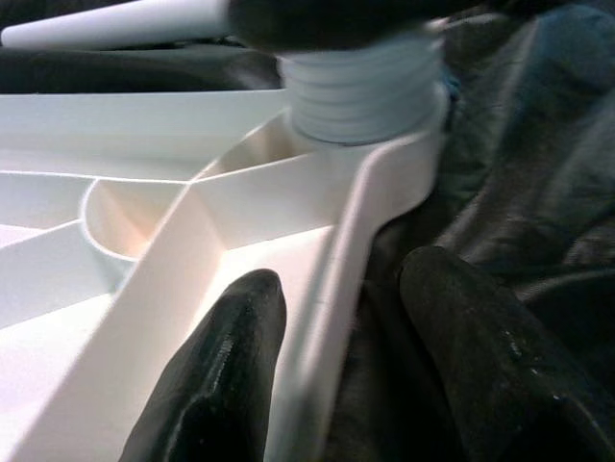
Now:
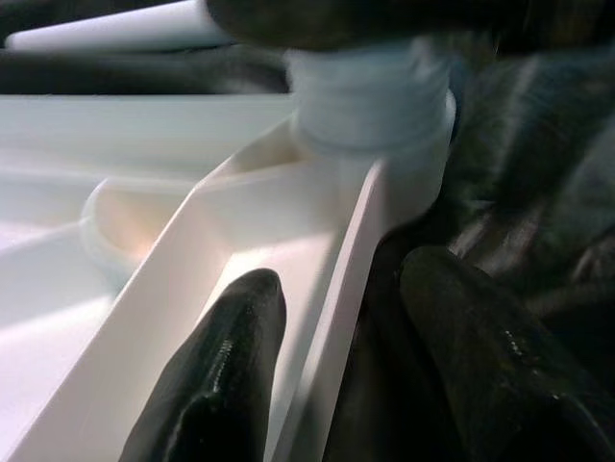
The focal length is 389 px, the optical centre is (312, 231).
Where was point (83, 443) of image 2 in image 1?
[81, 440]
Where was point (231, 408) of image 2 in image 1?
on the gripper
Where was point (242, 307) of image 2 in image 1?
on the gripper
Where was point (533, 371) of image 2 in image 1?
on the gripper
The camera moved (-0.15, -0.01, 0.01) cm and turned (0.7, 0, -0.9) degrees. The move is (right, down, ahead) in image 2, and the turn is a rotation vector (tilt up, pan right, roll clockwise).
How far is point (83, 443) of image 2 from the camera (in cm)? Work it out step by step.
Same point in image 1: (81, 440)
Lens distortion: small
With the camera's turn undone = (81, 440) rotated by (-0.7, 0, 0.9) degrees = (76, 442)
Shift in x = 76 - 83 = -7 px, too small to triangulate
Depth by eye ≈ 9.1 cm
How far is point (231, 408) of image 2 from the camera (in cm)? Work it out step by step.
Same point in image 1: it moves with the camera, so can't triangulate
Depth by eye ≈ 6.0 cm
